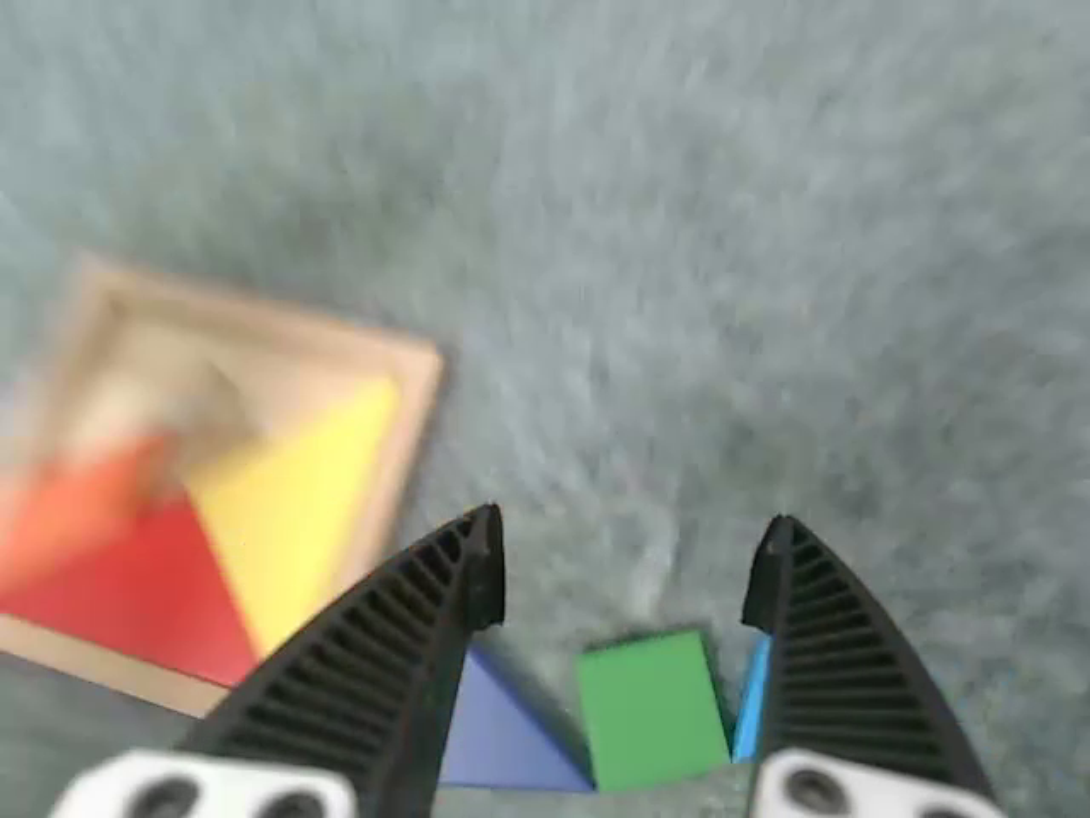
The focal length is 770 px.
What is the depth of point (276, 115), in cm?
28.0
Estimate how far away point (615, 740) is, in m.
0.218
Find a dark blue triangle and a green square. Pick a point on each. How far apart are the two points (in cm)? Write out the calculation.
Dark blue triangle: pixel (496, 738), depth ≈ 22.4 cm
Green square: pixel (648, 706), depth ≈ 22.0 cm
Difference across the image ≈ 4.5 cm
Depth difference = 22.4 − 22.0 = 0.4 cm
Total distance = √(difference across the image² + depth difference²) = √(4.5² + 0.4²) = 4.5 cm
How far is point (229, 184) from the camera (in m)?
0.276
